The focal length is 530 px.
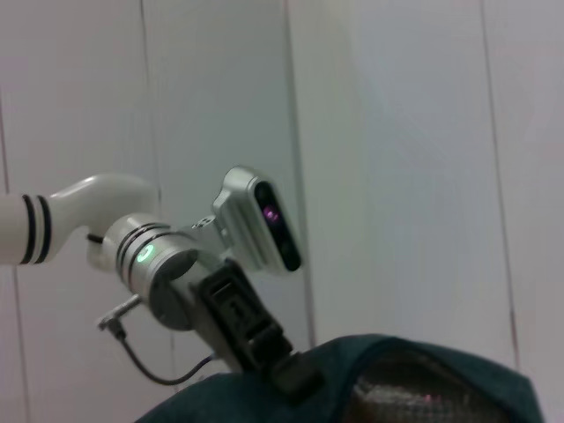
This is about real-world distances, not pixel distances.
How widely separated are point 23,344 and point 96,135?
1.874 ft

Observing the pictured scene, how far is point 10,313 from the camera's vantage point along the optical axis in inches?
54.26

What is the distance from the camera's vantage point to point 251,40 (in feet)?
4.556

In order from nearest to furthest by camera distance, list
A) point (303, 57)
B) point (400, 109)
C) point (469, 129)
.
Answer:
point (469, 129), point (400, 109), point (303, 57)

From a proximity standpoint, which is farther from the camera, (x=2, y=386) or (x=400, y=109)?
(x=2, y=386)

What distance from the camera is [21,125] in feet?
4.394

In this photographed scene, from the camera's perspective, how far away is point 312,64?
120.1cm

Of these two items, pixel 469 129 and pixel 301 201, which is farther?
pixel 301 201

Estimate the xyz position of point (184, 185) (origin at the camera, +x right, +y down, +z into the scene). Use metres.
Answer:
(-0.269, -0.073, 1.391)

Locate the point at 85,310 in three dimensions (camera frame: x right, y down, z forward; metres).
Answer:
(-0.527, 0.254, 1.405)

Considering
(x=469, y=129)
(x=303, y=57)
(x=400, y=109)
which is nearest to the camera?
(x=469, y=129)

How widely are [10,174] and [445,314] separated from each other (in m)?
1.115

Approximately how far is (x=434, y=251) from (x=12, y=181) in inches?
42.45

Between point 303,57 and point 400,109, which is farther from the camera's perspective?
point 303,57

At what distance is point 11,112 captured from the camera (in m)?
1.335

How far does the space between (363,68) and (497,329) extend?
50.4 cm

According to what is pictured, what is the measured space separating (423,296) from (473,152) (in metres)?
0.248

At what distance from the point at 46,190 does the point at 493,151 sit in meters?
1.119

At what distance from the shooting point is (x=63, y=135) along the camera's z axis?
1.352 m

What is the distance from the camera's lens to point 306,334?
1422mm

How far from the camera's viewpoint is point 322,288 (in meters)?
1.262

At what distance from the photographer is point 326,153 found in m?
1.160

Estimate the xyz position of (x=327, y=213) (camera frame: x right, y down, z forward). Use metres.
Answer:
(0.088, 0.001, 1.183)
